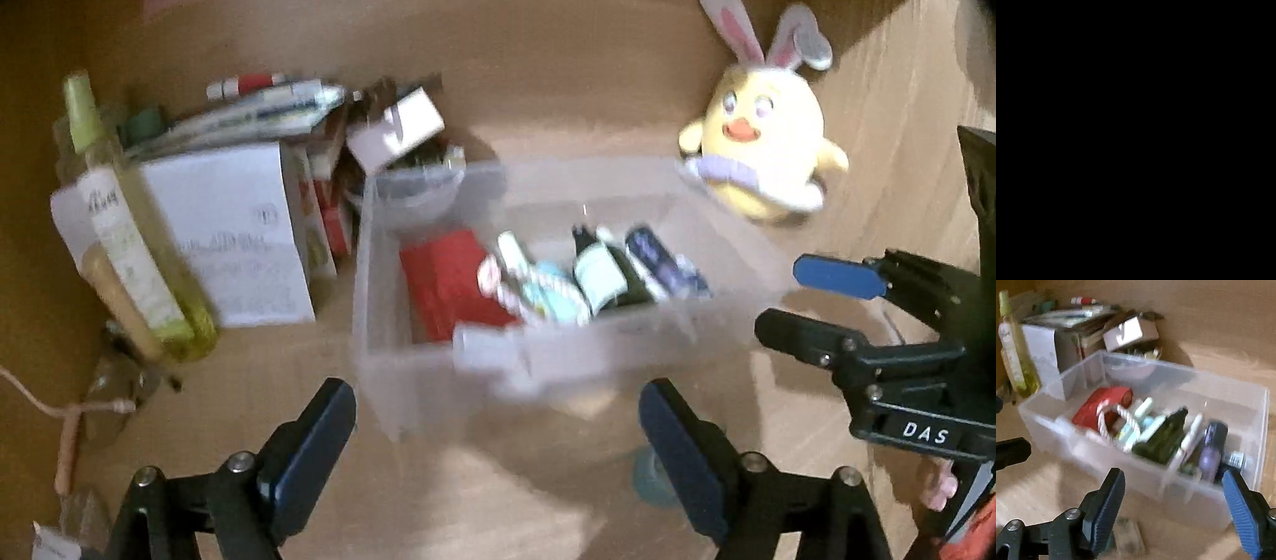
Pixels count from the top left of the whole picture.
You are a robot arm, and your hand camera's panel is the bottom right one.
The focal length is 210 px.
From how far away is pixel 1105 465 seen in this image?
0.635ft

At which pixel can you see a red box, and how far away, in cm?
[1089, 410], 28.1 cm

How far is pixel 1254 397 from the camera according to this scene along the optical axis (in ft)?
0.744

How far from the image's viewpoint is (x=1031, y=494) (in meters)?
0.223

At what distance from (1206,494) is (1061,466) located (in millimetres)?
187

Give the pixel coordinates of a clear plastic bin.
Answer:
[1177,370]

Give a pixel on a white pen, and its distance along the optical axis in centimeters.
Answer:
[1193, 429], 24.4 centimeters

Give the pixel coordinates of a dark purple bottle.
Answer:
(1212,453)

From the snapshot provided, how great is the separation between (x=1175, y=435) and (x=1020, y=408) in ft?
0.610

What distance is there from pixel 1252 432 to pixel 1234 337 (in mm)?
168

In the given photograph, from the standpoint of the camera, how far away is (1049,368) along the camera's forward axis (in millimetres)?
345

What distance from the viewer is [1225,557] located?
0.148 meters

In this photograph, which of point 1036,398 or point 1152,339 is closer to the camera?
point 1036,398

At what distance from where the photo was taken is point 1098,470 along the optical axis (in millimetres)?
215

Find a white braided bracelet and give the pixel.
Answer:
(1119, 416)

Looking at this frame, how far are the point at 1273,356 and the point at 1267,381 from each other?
50 mm

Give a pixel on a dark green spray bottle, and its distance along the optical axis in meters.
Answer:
(1162, 437), 0.218 meters

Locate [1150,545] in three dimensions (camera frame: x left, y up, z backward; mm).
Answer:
(-9, -117, -170)

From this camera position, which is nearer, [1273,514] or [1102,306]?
[1273,514]

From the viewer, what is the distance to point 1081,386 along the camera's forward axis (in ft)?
1.002

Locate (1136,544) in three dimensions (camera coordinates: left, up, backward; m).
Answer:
(0.004, -0.109, -0.163)

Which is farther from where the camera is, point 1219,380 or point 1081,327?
point 1081,327

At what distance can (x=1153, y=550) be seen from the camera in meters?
0.166
